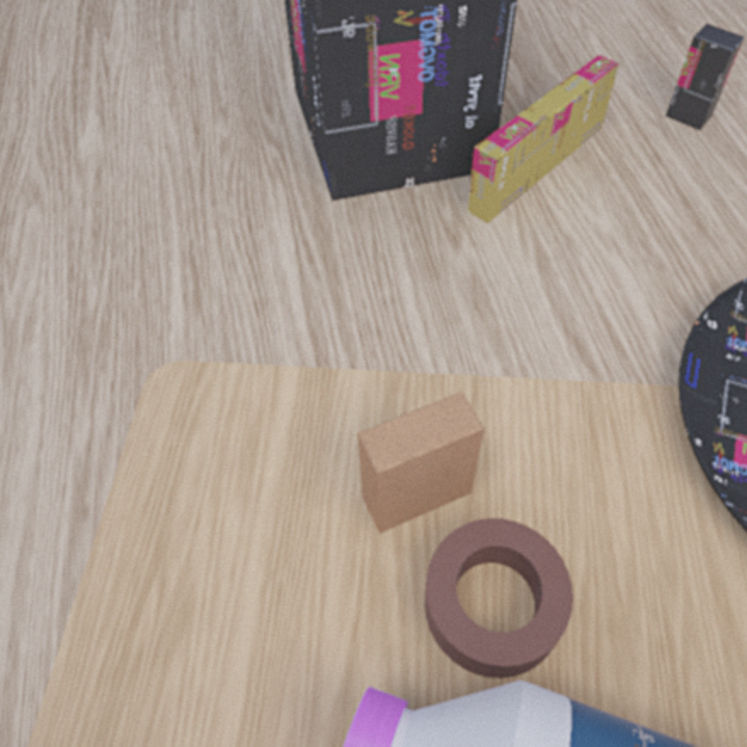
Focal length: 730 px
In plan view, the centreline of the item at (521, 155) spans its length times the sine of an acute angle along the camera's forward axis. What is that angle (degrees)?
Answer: 47 degrees.
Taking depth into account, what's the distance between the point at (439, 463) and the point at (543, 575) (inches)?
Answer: 2 inches.
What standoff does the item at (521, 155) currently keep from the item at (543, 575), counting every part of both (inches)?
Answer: 7 inches.
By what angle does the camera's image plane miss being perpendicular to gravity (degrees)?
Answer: 34 degrees.
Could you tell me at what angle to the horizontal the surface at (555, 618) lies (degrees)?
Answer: 0 degrees.
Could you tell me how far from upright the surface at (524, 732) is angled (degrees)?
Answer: 65 degrees.
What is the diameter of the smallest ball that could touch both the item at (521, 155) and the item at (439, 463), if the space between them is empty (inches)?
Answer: 6 inches.
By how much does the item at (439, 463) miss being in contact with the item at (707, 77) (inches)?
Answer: 11 inches.
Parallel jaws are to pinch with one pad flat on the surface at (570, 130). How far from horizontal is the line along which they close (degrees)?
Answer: 0 degrees.
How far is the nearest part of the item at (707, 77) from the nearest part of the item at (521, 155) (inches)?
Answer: 2 inches.
